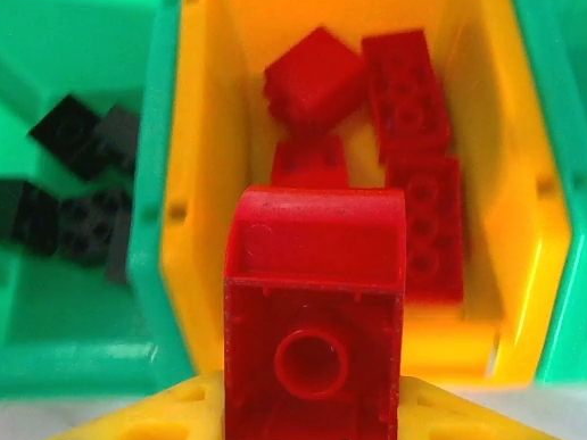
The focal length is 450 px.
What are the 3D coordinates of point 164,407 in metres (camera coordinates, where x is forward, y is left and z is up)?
(0.076, 0.022, -0.032)

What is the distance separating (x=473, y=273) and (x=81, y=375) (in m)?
0.160

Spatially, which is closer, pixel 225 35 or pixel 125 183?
pixel 225 35

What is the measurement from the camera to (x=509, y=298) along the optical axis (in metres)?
0.150

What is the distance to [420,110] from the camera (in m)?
0.205

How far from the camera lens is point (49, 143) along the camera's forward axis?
22.4 centimetres

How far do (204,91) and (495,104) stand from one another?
0.334 ft

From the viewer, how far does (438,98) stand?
0.205 metres

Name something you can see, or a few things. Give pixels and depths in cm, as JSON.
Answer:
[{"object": "red lego", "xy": [311, 351], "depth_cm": 8.0}, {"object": "yellow bin", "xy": [200, 180], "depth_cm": 14.9}]

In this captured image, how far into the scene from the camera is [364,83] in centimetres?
21.3

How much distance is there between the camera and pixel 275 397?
80 millimetres

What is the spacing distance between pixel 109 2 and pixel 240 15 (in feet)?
0.190

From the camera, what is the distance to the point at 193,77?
0.160 meters

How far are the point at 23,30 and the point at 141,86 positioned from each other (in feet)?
0.194

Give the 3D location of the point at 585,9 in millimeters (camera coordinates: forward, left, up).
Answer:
(212, -141, 101)

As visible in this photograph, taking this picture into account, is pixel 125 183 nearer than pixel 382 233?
No

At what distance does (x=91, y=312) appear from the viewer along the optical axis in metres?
0.216

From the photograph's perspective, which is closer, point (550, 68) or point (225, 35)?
point (550, 68)
